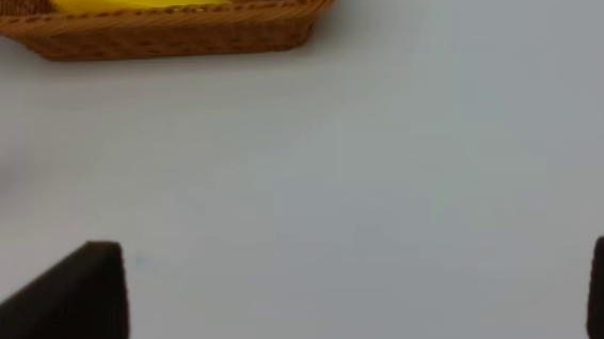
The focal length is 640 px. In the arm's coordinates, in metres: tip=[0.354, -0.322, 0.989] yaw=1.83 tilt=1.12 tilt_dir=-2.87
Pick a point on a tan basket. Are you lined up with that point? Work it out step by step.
Tan basket: at (161, 30)
Where the gripper would land if lowered vertically: below the picture
Offset right in the picture ≈ -0.147 m
Offset up in the picture ≈ 0.321 m
Picture right, in the arm's axes = (cos(yaw), sin(yaw)) = (cos(1.83), sin(1.83)) = (-0.256, 0.967)
Picture up, in the arm's axes = (-sin(yaw), cos(yaw)) = (-0.967, -0.256)
Move = offset right · picture right + offset up · picture up = -0.147 · (-0.256, 0.967) + 0.321 · (-0.967, -0.256) = (-0.273, -0.224) m
New position = tip + move = (0.354, -0.322) + (-0.273, -0.224) = (0.081, -0.546) m
Distance to move = √((-0.273)² + (-0.224)²) = 0.353 m
Lined up (within 0.02 m)? 0.353 ≥ 0.02, so no
